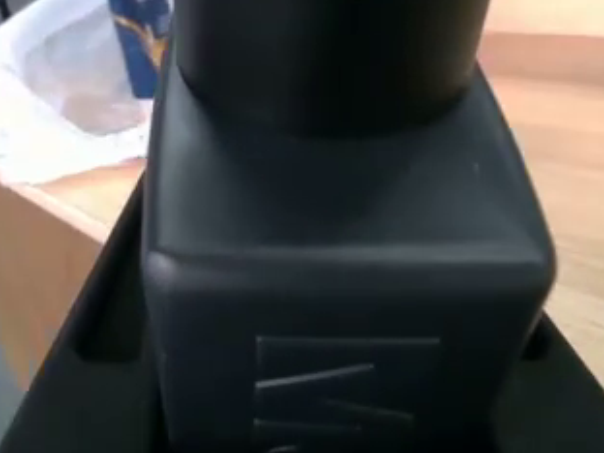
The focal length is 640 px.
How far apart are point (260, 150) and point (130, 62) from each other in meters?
0.606

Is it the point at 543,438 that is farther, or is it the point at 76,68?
the point at 76,68

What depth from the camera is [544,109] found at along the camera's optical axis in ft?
1.713

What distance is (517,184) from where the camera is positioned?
0.065 m

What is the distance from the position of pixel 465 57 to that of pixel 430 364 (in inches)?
1.26

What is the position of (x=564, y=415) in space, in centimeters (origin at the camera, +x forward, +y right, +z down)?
(7.8, 3.1, 2.2)

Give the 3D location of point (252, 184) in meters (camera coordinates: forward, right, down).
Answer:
(0.061, -0.005, -0.004)

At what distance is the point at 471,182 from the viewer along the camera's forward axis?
6.4 centimetres

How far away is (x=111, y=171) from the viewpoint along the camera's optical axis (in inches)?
21.84

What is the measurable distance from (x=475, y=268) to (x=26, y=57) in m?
0.688

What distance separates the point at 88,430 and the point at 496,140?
0.055 meters

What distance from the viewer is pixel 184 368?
0.063 meters

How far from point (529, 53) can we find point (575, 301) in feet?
1.322

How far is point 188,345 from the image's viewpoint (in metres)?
0.060

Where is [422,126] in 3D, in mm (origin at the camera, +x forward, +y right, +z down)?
(69, 13, -11)

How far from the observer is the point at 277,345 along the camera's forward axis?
0.200 ft

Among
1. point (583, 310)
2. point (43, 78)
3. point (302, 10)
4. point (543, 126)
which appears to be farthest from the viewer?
point (43, 78)

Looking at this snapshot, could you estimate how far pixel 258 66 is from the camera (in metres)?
0.062

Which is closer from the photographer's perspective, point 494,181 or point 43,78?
point 494,181

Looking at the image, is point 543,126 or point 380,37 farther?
point 543,126

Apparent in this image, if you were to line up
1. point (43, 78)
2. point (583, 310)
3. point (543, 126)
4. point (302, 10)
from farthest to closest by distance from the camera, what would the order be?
1. point (43, 78)
2. point (543, 126)
3. point (583, 310)
4. point (302, 10)

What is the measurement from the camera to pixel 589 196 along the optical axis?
0.399m
